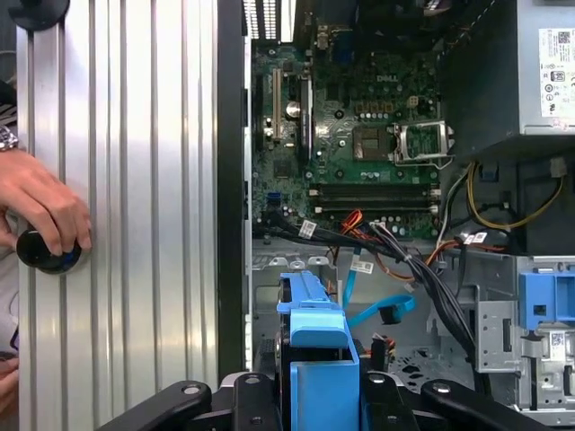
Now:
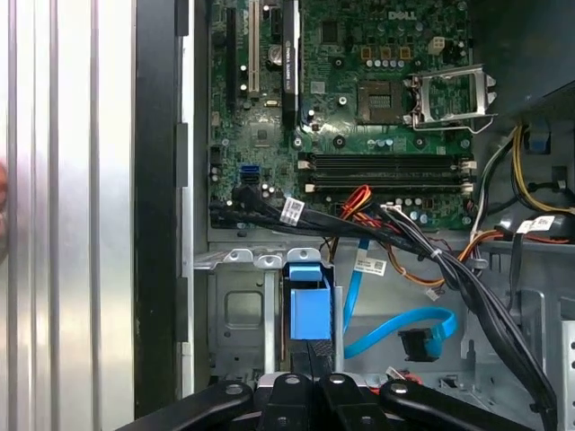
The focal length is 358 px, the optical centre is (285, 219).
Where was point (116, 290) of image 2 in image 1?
[171, 285]
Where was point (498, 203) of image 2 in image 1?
[458, 219]
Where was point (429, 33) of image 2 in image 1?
[407, 92]
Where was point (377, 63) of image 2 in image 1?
[368, 115]
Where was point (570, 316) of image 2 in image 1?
[493, 300]
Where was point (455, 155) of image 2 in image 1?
[426, 184]
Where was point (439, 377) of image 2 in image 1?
[414, 349]
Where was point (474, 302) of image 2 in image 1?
[432, 292]
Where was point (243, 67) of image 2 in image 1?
[268, 119]
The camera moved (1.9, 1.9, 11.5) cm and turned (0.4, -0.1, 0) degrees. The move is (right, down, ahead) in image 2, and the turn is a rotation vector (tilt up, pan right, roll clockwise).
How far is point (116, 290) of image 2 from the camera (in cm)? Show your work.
In image 1: (171, 285)
Lens distortion: small
Corrected for the turn = (171, 285) rotated by (-0.4, 0.1, 0) degrees = (172, 288)
Parallax in x = 172 - 116 = 56 px
Pixels from centre = 172 - 285 = -113 px
Depth = (focal length * move right - pixels from centre * move ahead) / parallax = (358 * 1.9 - (-113) * 11.5) / 56 = (680.2 - (-1299.5)) / 56 = 1979.7 / 56 = 35.4 cm
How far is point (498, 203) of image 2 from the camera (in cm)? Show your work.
In image 1: (458, 219)
Lens distortion: small
Corrected for the turn = (458, 219) rotated by (-0.4, 0.1, 0) degrees = (459, 222)
Parallax in x = 459 - 498 = -39 px
Pixels from centre = 459 - 285 = 174 px
Depth = (focal length * move right - pixels from centre * move ahead) / parallax = (358 * 1.9 - 174 * 11.5) / (-39) = (680.2 - 2001) / (-39) = -1320.8 / (-39) = 33.9 cm
